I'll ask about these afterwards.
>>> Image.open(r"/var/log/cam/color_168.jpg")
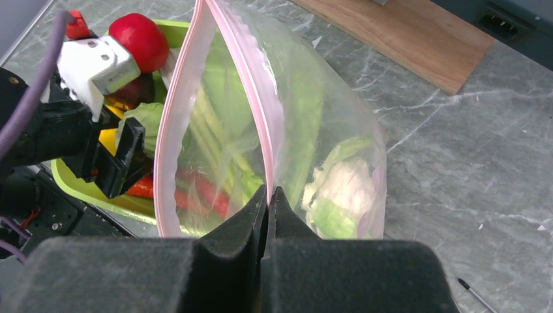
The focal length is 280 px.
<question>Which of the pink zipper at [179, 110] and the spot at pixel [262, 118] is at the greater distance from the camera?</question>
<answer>the pink zipper at [179, 110]</answer>
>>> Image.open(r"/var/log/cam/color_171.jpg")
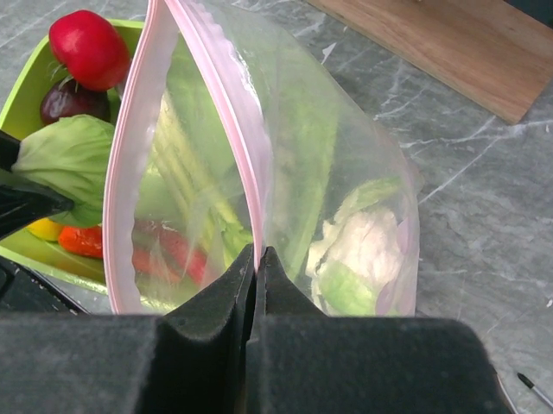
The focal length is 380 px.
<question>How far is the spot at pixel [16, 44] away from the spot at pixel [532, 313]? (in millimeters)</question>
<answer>about 724 millimetres</answer>
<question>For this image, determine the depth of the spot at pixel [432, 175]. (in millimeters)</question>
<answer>about 413 millimetres</answer>
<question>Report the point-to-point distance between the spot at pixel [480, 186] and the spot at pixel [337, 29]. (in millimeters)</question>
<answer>about 252 millimetres</answer>
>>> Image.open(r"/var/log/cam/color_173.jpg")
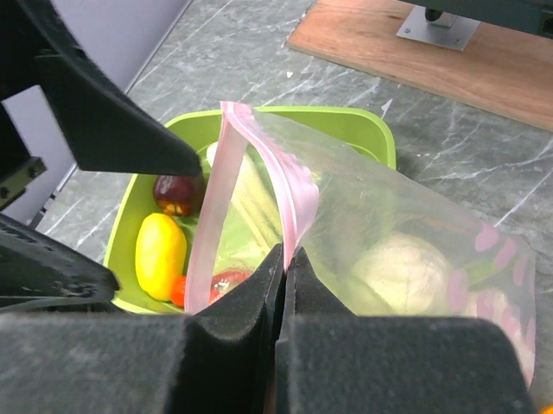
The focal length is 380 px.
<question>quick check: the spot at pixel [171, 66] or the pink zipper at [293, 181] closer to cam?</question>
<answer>the pink zipper at [293, 181]</answer>
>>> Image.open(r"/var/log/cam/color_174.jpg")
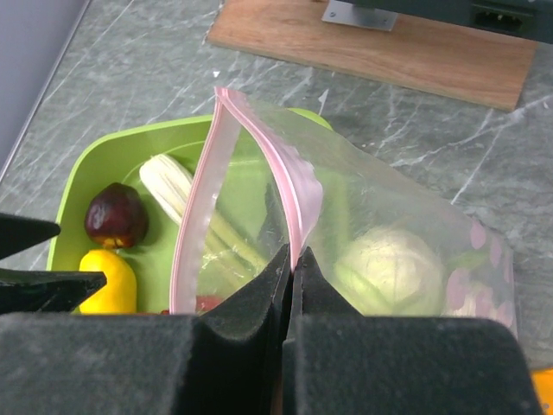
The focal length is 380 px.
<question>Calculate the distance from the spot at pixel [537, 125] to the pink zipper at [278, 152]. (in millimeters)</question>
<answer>about 381 millimetres</answer>
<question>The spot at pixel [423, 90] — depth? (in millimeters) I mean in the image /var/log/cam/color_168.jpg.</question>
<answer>about 430 millimetres</answer>
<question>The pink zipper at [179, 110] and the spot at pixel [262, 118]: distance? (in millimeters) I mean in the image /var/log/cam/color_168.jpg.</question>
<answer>about 69 millimetres</answer>
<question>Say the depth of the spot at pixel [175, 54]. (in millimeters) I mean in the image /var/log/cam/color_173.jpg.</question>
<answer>about 744 millimetres</answer>
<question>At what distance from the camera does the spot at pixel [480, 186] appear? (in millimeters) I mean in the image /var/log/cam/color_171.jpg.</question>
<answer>about 404 millimetres</answer>
